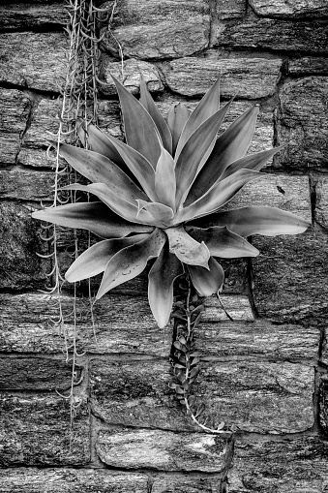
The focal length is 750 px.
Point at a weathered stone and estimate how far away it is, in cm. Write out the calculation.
Location: (214, 388)
Opposite edges: (92, 392), (311, 398)
Apparent span = √((311 - 92)² + (398 - 392)²) = 219 px
Real span ≈ 59.3 cm
Depth = focal length × real span / apparent span = 750 × 59.3 / 219 = 203.1 cm
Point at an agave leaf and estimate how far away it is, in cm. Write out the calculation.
Location: (91, 219)
Opposite edges: (33, 212), (152, 230)
Apparent span = √((152 - 33)² + (230 - 212)²) = 120 px
Real span ≈ 30.7 cm
Depth = focal length × real span / apparent span = 750 × 30.7 / 120 = 191.9 cm
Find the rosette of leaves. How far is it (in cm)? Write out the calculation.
Location: (166, 198)
Opposite edges: (66, 273), (279, 147)
Apparent span = √((279 - 66)² + (273 - 147)²) = 247 px
Real span ≈ 62.9 cm
Depth = focal length × real span / apparent span = 750 × 62.9 / 247 = 191.0 cm
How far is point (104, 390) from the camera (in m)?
2.049
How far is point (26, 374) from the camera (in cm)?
205.2
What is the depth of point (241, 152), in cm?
194.0
